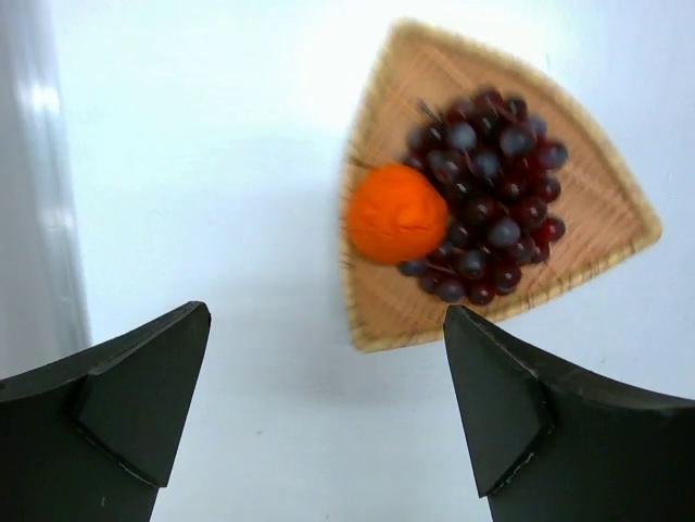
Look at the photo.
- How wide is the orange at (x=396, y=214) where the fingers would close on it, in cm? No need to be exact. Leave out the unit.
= 6
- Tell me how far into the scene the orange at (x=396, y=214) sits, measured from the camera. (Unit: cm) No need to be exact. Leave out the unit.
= 26
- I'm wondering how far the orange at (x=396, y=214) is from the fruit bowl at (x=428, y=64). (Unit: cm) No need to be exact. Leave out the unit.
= 12
